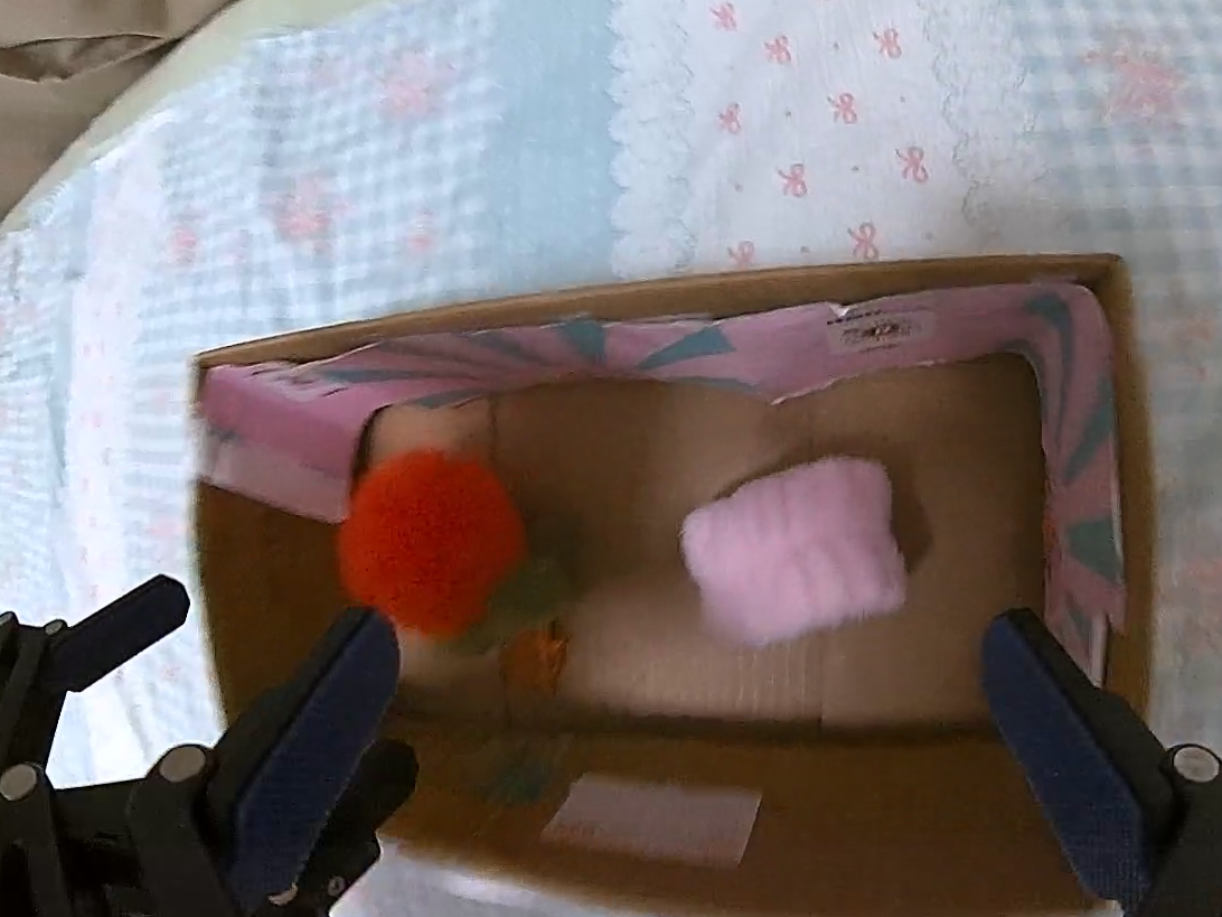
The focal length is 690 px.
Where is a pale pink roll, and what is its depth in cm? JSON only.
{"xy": [798, 552], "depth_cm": 19.4}
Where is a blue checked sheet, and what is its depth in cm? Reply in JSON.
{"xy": [1109, 31], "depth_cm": 20.3}
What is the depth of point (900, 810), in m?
0.18
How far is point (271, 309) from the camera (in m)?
0.33
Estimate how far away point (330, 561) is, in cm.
27.0
